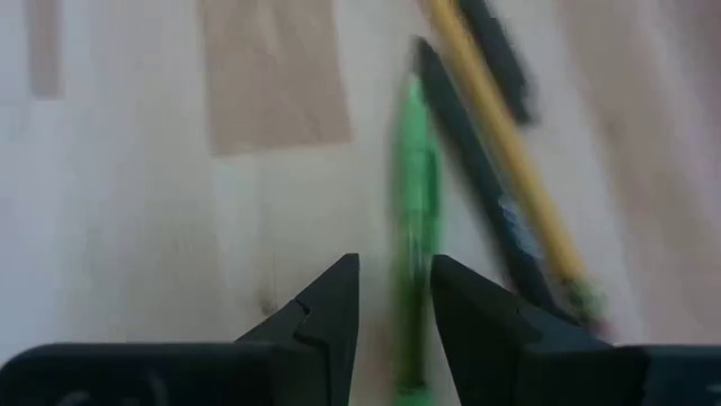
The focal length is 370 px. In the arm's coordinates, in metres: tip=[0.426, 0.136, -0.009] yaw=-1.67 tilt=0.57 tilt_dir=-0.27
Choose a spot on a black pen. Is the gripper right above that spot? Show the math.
Black pen: pixel (484, 197)
Going straight down, the gripper lands at: (396, 268)
Offset right in the image ≈ 0.029 m
Offset up in the image ≈ 0.023 m
Image right, in the arm's axes = (cos(yaw), sin(yaw)) = (cos(-1.67), sin(-1.67)) = (-0.099, -0.995)
Image up, in the arm's axes = (-sin(yaw), cos(yaw)) = (0.995, -0.099)
Move = offset right × image right + offset up × image up = 0.029 × (-0.099, -0.995) + 0.023 × (0.995, -0.099) = (0.020, -0.031) m
Goal = tip + move = (0.426, 0.136) + (0.020, -0.031) = (0.446, 0.105) m
Distance to move = √(0.020² + (-0.031)²) = 0.037 m
Lined up (within 0.02 m)? 0.037 ≥ 0.02, so no
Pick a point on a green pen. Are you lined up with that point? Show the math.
Green pen: pixel (416, 203)
Going straight down, the gripper lands at: (396, 268)
Offset right in the image ≈ 0.006 m
Offset up in the image ≈ 0.020 m
Image right, in the arm's axes = (cos(yaw), sin(yaw)) = (cos(-1.67), sin(-1.67)) = (-0.099, -0.995)
Image up, in the arm's axes = (-sin(yaw), cos(yaw)) = (0.995, -0.099)
Move = offset right × image right + offset up × image up = 0.006 × (-0.099, -0.995) + 0.020 × (0.995, -0.099) = (0.019, -0.008) m
Goal = tip + move = (0.426, 0.136) + (0.019, -0.008) = (0.445, 0.128) m
Distance to move = √(0.019² + (-0.008)²) = 0.021 m
Lined up (within 0.02 m)? 0.021 ≥ 0.02, so no
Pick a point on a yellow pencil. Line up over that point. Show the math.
Yellow pencil: pixel (508, 147)
Going straight down, the gripper lands at: (396, 268)
Offset right in the image ≈ 0.039 m
Offset up in the image ≈ 0.041 m
Image right, in the arm's axes = (cos(yaw), sin(yaw)) = (cos(-1.67), sin(-1.67)) = (-0.099, -0.995)
Image up, in the arm's axes = (-sin(yaw), cos(yaw)) = (0.995, -0.099)
Move = offset right × image right + offset up × image up = 0.039 × (-0.099, -0.995) + 0.041 × (0.995, -0.099) = (0.037, -0.043) m
Goal = tip + move = (0.426, 0.136) + (0.037, -0.043) = (0.463, 0.093) m
Distance to move = √(0.037² + (-0.043)²) = 0.057 m
Already lined up (within 0.02 m)? 0.057 ≥ 0.02, so no
